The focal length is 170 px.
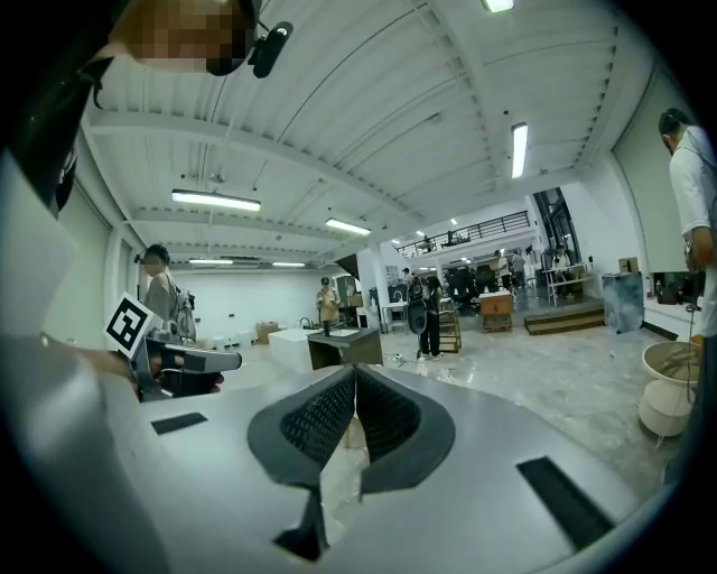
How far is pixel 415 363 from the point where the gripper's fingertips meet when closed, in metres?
2.666

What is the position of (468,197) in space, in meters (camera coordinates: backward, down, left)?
(-3.090, -1.868, -2.417)

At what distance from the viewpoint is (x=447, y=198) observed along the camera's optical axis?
3154 millimetres

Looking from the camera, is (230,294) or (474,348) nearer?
(474,348)

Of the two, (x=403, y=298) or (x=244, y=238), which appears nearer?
(x=244, y=238)

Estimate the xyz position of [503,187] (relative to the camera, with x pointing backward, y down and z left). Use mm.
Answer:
(-2519, -1932, -2940)

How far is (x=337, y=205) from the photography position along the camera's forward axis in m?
3.008

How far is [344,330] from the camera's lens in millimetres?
2043

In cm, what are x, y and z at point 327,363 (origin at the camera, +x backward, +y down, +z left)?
(-210.3, 108.5, 41.8)

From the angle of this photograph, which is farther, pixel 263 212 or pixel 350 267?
pixel 350 267

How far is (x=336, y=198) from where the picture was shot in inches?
108.78

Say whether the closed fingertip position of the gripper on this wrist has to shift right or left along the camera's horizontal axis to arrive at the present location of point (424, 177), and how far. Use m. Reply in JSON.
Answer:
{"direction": "right", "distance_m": 1.080}

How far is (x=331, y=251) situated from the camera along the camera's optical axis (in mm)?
5666

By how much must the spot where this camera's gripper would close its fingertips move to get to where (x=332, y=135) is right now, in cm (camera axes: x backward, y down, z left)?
(-136.8, -166.1, 28.5)

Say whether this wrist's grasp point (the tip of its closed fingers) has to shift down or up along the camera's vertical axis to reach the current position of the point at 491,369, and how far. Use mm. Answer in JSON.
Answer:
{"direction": "down", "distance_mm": 1011}

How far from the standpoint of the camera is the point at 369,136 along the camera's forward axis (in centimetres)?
155.2

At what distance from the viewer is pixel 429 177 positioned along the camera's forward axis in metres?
2.408

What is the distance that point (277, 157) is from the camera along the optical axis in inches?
57.25

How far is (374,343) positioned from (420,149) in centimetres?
248.3

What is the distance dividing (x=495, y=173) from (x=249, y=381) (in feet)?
17.888

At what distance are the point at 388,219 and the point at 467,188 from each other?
6.155ft

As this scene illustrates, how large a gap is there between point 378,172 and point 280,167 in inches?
53.29

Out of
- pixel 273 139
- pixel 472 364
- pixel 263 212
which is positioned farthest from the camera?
pixel 263 212

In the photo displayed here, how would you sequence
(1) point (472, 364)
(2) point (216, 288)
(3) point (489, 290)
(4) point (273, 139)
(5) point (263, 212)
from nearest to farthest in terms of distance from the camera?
1. (4) point (273, 139)
2. (1) point (472, 364)
3. (5) point (263, 212)
4. (3) point (489, 290)
5. (2) point (216, 288)

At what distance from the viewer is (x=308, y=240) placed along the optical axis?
14.702 feet

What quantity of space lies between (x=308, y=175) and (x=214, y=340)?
5081 millimetres

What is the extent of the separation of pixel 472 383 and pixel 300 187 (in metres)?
3.411
